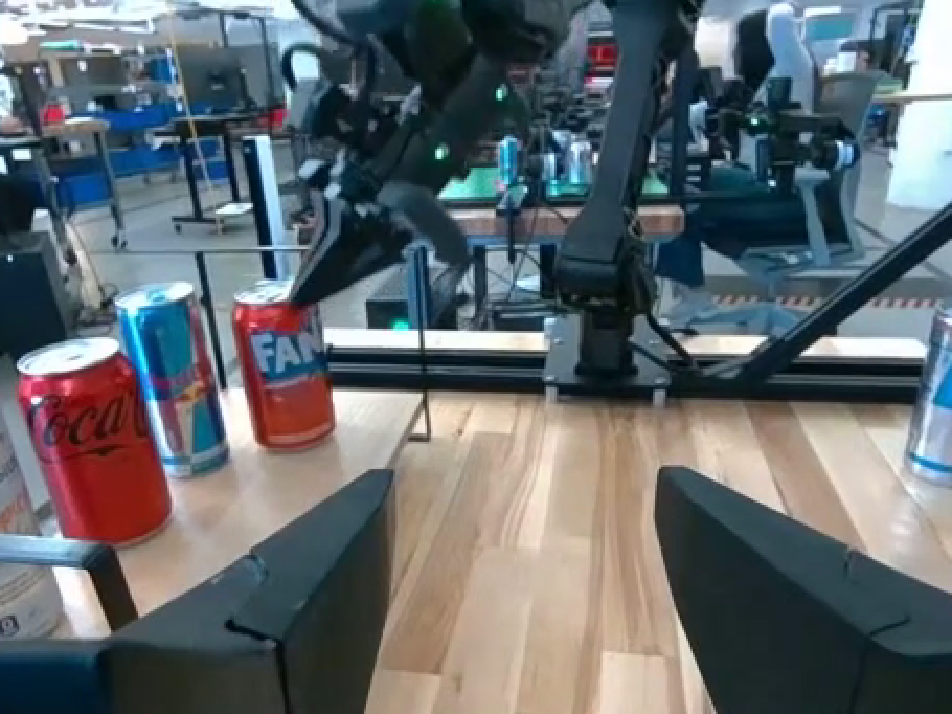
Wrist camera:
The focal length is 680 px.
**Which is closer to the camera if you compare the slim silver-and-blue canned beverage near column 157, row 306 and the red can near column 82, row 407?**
the red can

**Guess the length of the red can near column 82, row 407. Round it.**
around 0.13 m

